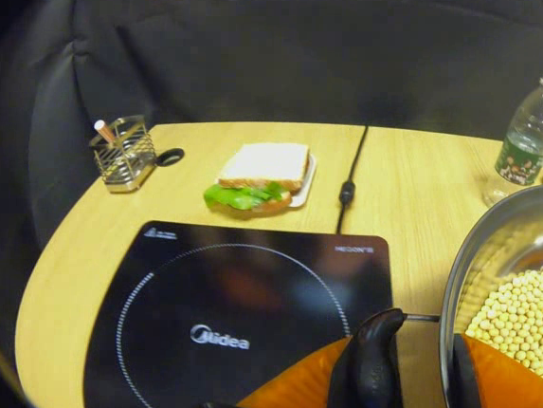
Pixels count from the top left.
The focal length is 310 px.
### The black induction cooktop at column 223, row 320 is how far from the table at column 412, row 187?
342 mm

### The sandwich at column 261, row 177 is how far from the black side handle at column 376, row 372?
330 mm

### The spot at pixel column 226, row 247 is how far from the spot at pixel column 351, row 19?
506 mm

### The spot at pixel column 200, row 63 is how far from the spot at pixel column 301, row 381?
708 mm

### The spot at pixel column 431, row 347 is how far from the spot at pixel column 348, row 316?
91 mm

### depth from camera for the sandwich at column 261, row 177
402 mm

